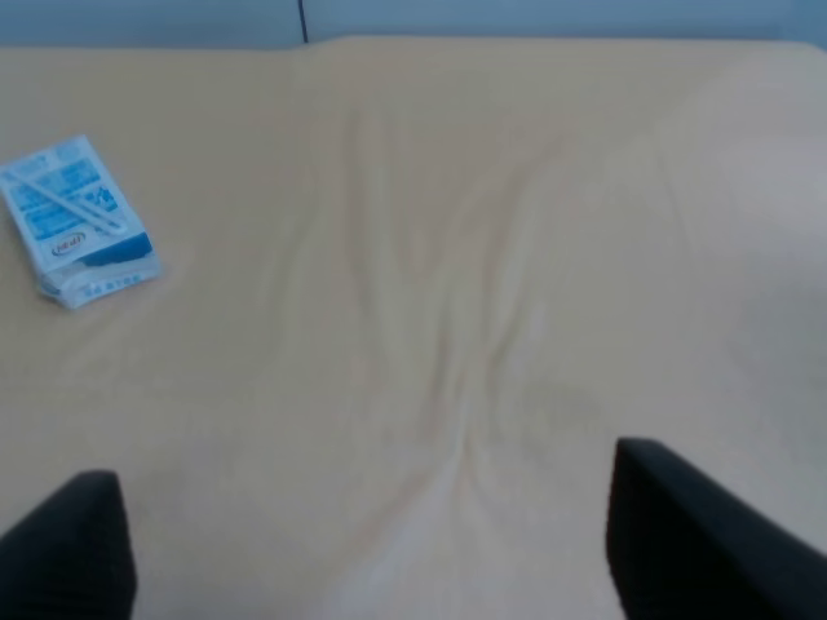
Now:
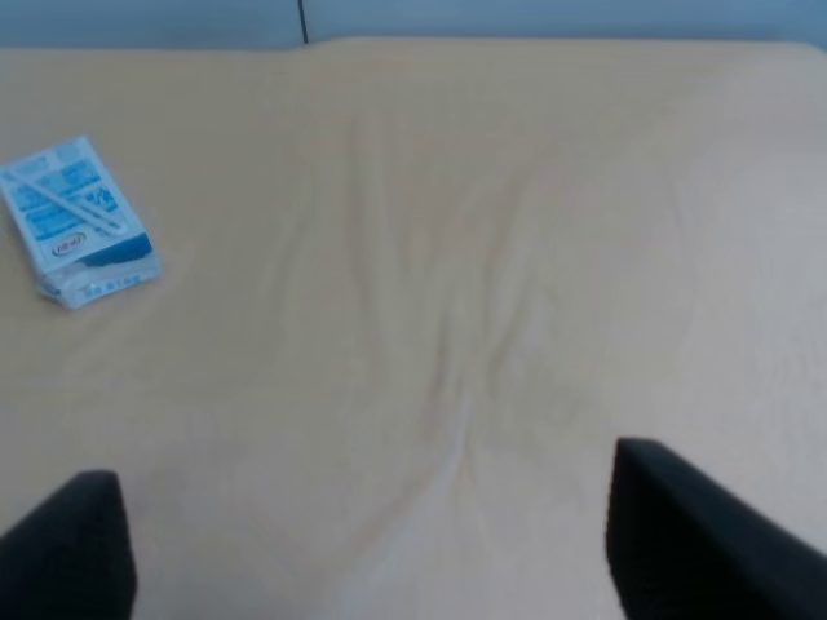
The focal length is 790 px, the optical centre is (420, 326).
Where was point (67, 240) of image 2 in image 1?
[67, 240]
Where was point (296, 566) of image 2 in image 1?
[296, 566]
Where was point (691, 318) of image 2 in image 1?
[691, 319]
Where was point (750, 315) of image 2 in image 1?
[749, 316]
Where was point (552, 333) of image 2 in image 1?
[552, 334]
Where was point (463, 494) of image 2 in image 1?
[462, 494]
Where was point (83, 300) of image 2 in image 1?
[83, 299]
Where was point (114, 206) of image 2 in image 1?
[114, 205]
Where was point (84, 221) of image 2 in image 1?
[84, 221]
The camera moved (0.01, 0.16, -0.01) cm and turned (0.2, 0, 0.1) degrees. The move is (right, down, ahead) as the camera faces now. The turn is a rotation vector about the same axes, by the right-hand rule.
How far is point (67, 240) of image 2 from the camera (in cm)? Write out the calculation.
Same point in image 1: (67, 240)
Lens distortion: small
Corrected for the turn = (67, 240) rotated by (-0.2, 0, -0.1) degrees = (67, 243)
Parallax in y = 243 - 240 = 3 px, too small to triangulate
Depth by eye: about 46.4 cm
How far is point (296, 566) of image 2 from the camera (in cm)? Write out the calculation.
Same point in image 1: (296, 566)
Lens distortion: small
Corrected for the turn = (296, 566) rotated by (-0.2, 0, -0.1) degrees = (296, 569)
Parallax in y = 569 - 566 = 3 px, too small to triangulate
Depth by eye: about 38.2 cm
